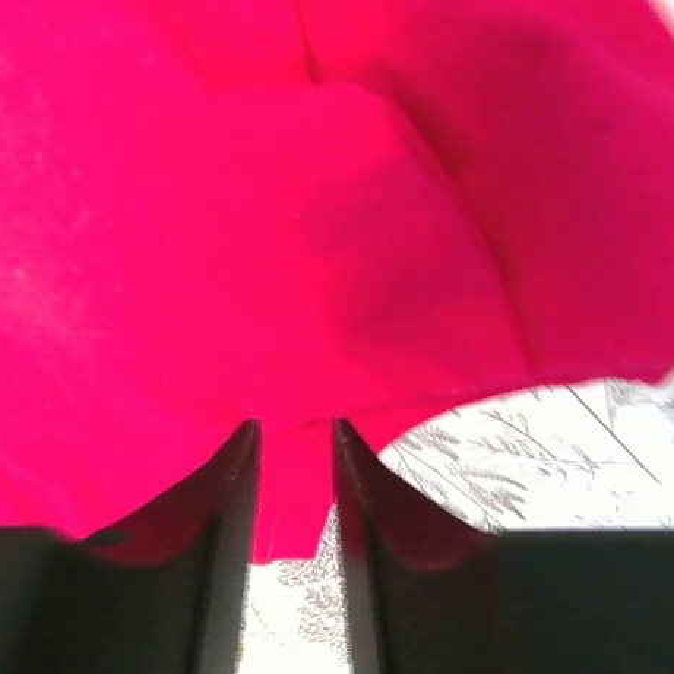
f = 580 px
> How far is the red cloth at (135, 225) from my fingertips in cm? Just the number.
9.3
